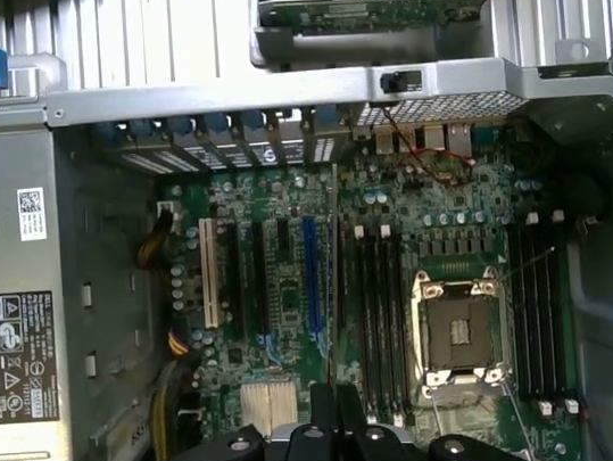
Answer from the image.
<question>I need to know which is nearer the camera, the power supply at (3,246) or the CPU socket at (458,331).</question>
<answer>The nearer one is the power supply.</answer>
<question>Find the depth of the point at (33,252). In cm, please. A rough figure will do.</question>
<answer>It's roughly 22 cm from the lens.</answer>
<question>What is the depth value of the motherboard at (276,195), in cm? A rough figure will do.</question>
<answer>Approximately 37 cm.</answer>
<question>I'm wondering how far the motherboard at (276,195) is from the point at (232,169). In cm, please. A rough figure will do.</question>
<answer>About 4 cm.</answer>
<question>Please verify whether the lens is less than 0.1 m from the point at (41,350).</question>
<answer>No</answer>
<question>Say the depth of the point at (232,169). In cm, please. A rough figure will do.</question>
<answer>36 cm from the camera.</answer>
